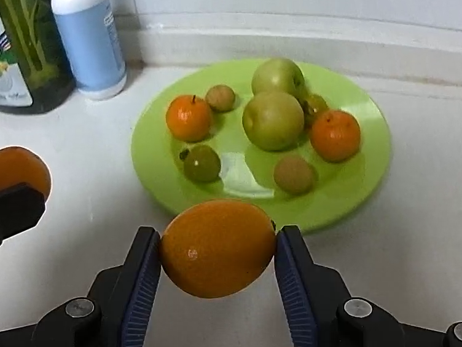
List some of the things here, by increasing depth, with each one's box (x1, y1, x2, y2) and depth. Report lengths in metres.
green plate: [131, 59, 391, 232], 0.266 m
brown round fruit: [273, 154, 318, 196], 0.270 m
small green fruit: [179, 145, 221, 183], 0.285 m
green apple: [242, 90, 304, 151], 0.293 m
green apple: [251, 58, 307, 100], 0.327 m
brown round fruit: [205, 84, 236, 113], 0.350 m

